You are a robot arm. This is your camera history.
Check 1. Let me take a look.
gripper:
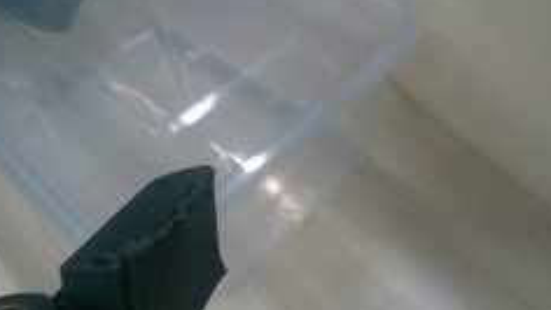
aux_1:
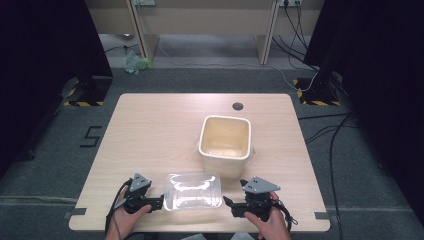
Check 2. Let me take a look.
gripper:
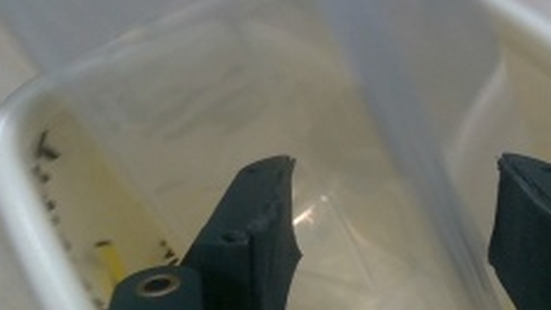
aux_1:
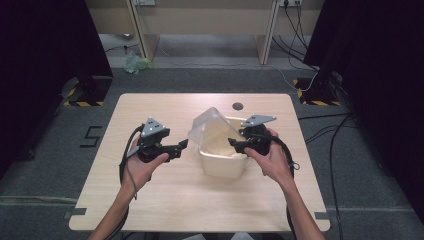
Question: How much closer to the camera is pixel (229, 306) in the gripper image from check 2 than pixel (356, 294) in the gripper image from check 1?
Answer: 3.7 inches

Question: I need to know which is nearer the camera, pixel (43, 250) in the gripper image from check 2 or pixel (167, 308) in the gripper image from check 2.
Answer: pixel (167, 308) in the gripper image from check 2

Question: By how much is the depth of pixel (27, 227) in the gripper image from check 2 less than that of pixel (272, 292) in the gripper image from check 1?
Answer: 1.7 inches

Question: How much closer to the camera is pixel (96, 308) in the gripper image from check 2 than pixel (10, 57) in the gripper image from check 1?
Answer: 5.9 inches

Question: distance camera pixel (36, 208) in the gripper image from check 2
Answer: 5.3 inches

